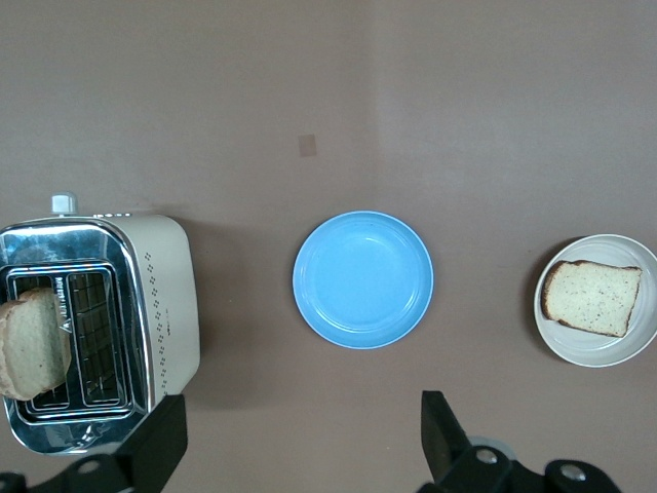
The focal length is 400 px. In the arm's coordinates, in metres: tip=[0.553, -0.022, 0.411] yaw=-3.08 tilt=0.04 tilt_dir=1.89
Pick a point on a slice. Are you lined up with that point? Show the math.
Slice: pixel (35, 348)
Where the gripper would land: (322, 258)
Gap right in the image ≈ -0.281 m
Gap up in the image ≈ -0.056 m
Image right, in the arm's axes = (cos(yaw), sin(yaw)) = (cos(-3.08), sin(-3.08)) = (-0.998, -0.062)
Image up, in the arm's axes = (-sin(yaw), cos(yaw)) = (0.062, -0.998)
Move = gap right · image right + gap up · image up = -0.281 · (-0.998, -0.062) + (-0.056) · (0.062, -0.998) = (0.277, 0.073) m
Target = tip + move = (0.553, -0.022) + (0.277, 0.073) = (0.830, 0.051) m
Distance to move = √(0.277² + 0.073²) = 0.286 m
Lined up (within 0.02 m)? 0.286 ≥ 0.02, so no
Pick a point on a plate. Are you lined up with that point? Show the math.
Plate: pixel (363, 271)
Where the gripper would land: (322, 258)
Gap right in the image ≈ 0.060 m
Gap up in the image ≈ -0.021 m
Image right, in the arm's axes = (cos(yaw), sin(yaw)) = (cos(-3.08), sin(-3.08)) = (-0.998, -0.062)
Image up, in the arm's axes = (-sin(yaw), cos(yaw)) = (0.062, -0.998)
Move = gap right · image right + gap up · image up = 0.060 · (-0.998, -0.062) + (-0.021) · (0.062, -0.998) = (-0.061, 0.017) m
Target = tip + move = (0.553, -0.022) + (-0.061, 0.017) = (0.492, -0.005) m
Distance to move = √((-0.061)² + 0.017²) = 0.063 m
Lined up (within 0.02 m)? 0.063 ≥ 0.02, so no
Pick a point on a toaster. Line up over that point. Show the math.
Toaster: pixel (117, 271)
Where the gripper would land: (322, 258)
Gap right in the image ≈ -0.201 m
Gap up in the image ≈ 0.016 m, after correcting for the viewing angle (in raw pixels, the point is below the landing spot)
Image right, in the arm's axes = (cos(yaw), sin(yaw)) = (cos(-3.08), sin(-3.08)) = (-0.998, -0.062)
Image up, in the arm's axes = (-sin(yaw), cos(yaw)) = (0.062, -0.998)
Move = gap right · image right + gap up · image up = -0.201 · (-0.998, -0.062) + 0.016 · (0.062, -0.998) = (0.202, -0.004) m
Target = tip + move = (0.553, -0.022) + (0.202, -0.004) = (0.755, -0.026) m
Distance to move = √(0.202² + (-0.004)²) = 0.202 m
Lined up before moving (within 0.02 m)? 0.202 ≥ 0.02, so no
